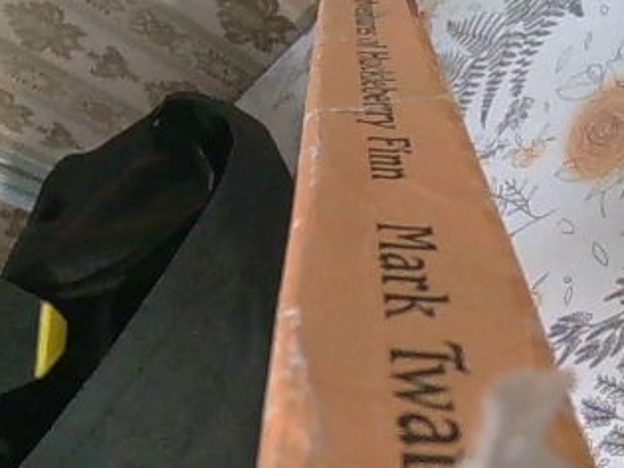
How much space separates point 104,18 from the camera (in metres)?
0.731

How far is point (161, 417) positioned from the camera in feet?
1.224

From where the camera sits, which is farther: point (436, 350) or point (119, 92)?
point (119, 92)

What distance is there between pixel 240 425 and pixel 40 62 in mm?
523

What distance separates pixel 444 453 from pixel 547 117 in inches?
12.48

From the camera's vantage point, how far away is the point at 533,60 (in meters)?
0.378

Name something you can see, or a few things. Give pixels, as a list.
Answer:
- orange paperback (373, 250)

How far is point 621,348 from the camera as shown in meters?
0.262

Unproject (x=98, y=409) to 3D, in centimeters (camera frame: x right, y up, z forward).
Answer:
(-9.9, -8.2, 36.2)

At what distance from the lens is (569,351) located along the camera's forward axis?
0.925ft

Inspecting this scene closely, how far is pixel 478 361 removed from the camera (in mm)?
66

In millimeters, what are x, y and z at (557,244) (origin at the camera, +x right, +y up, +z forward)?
(100, -4, 311)

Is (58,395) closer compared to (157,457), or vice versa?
(157,457)

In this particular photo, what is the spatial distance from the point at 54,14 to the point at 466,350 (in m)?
0.738

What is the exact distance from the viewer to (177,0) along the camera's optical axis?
0.702 metres

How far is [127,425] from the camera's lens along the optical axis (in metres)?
0.368

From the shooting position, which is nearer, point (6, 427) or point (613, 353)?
point (613, 353)
